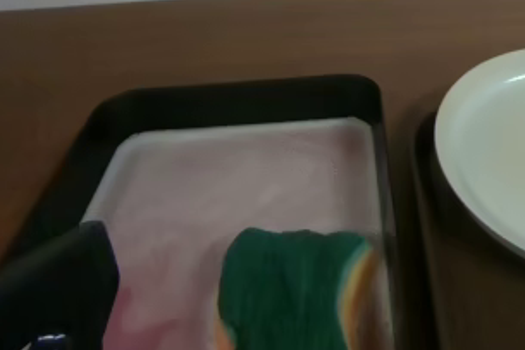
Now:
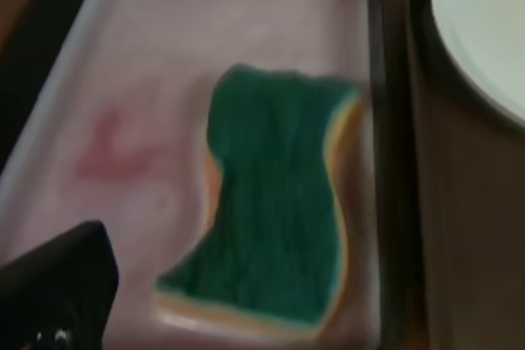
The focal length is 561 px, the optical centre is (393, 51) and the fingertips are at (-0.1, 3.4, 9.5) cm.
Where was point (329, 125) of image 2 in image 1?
[342, 282]
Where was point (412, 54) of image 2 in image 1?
[422, 203]
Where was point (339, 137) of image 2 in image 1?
[354, 294]
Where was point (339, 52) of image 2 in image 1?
[350, 207]
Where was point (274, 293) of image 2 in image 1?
out of view
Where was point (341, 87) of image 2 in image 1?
[353, 241]
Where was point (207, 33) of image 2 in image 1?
[218, 201]
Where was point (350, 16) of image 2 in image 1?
[358, 171]
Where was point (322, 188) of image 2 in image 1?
[338, 349]
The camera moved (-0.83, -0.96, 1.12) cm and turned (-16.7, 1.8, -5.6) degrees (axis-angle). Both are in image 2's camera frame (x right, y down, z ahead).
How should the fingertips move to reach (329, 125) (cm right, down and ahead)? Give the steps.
In image 1: (342, 282)
Lens distortion: small, but the point shifts too little to triangulate reliably
Depth by eye ≈ 26.0 cm
Right of the camera = (x - centre x) * depth / focal length = (329 - 393) * 26.0 / 561 = -3.0 cm
Down from the camera = (y - centre y) * depth / focal length = (125 - 51) * 26.0 / 561 = 3.4 cm
Offset = (right, down, depth) - fingertips = (-3.0, 3.4, 26.0) - (-0.1, 3.4, 9.5) = (-2.9, 0.0, 16.5) cm
Would closing now pinch that exact spot? no
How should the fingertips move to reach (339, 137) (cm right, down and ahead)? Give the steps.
In image 1: (354, 294)
Lens distortion: small, but the point shifts too little to triangulate reliably
Depth by eye ≈ 27.5 cm
Right of the camera = (x - centre x) * depth / focal length = (339 - 393) * 27.5 / 561 = -2.6 cm
Down from the camera = (y - centre y) * depth / focal length = (137 - 51) * 27.5 / 561 = 4.2 cm
Offset = (right, down, depth) - fingertips = (-2.6, 4.2, 27.5) - (-0.1, 3.4, 9.5) = (-2.5, 0.8, 18.0) cm
Would closing now pinch that exact spot? no
